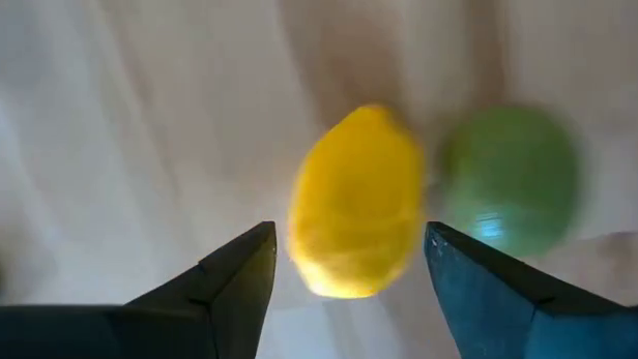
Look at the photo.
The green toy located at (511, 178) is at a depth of 4.1 in.
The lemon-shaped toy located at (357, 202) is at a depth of 4.2 in.
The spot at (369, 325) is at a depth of 6.4 in.
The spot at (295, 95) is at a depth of 5.5 in.
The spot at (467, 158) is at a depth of 4.5 in.
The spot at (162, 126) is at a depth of 5.9 in.
